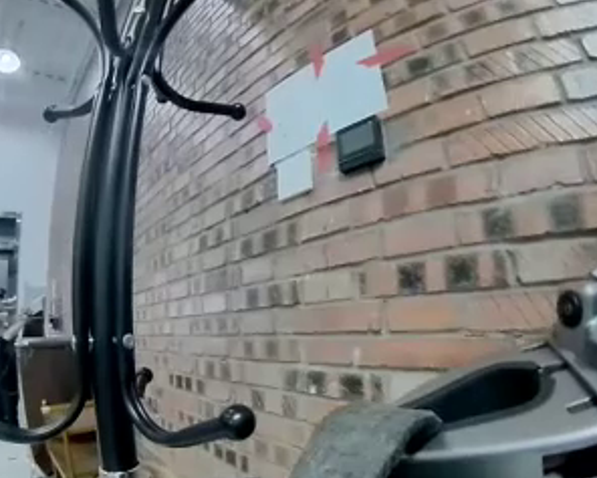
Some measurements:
Query: Say how much deeper the surface at (202, 402) sits than the surface at (551, 450). I need it in inches. Answer in JSON.
Result: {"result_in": 26.9}
Query: Between the surface at (184, 273) and the surface at (474, 434), which is nearer the lens? Answer in JSON.
Result: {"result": "surface at (474, 434)"}
Query: Measure how far the surface at (184, 273) and the surface at (551, 450) are from each other. I need it in inches. Answer in JSON.
Result: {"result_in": 37.3}
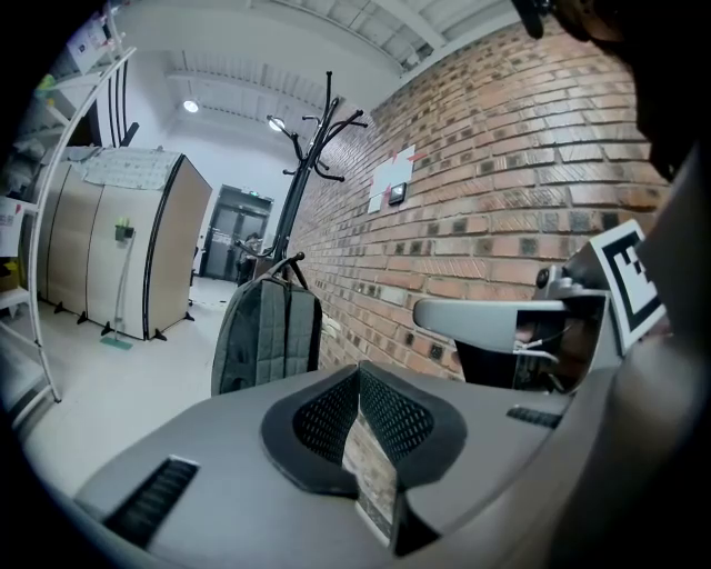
Query: Between the backpack at pixel (267, 340) and the surface at (319, 325), which is nearer the lens? Answer in JSON.
Result: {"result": "backpack at pixel (267, 340)"}
Query: Measure how far the surface at (401, 359) and the backpack at pixel (267, 340) are from each other. I need it in inches. Answer in JSON.
Result: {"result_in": 15.7}
